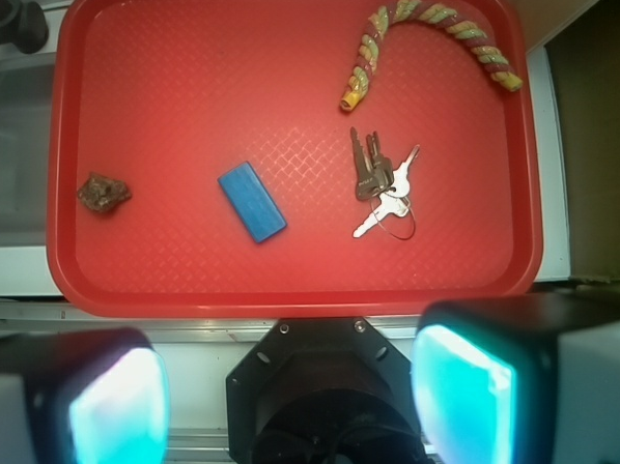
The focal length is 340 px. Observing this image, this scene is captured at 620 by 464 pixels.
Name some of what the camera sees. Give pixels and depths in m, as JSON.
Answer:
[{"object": "rock", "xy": [105, 193], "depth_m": 0.254}]

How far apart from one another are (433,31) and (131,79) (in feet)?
0.90

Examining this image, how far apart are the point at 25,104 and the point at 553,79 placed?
0.49 metres

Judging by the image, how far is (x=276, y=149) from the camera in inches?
11.31

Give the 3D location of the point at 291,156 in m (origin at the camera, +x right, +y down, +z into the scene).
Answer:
(-0.015, -0.063, 0.288)

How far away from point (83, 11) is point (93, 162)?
138 millimetres

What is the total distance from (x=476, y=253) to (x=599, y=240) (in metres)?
0.11

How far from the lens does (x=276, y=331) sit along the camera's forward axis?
0.859 ft

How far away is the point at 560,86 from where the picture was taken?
0.31 meters

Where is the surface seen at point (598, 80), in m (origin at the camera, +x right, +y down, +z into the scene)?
(0.241, -0.126, 0.266)

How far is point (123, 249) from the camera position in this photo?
0.903ft

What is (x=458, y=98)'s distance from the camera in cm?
30.1

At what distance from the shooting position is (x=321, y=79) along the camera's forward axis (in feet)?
0.96

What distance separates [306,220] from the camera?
286mm

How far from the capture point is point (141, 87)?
28.3 centimetres
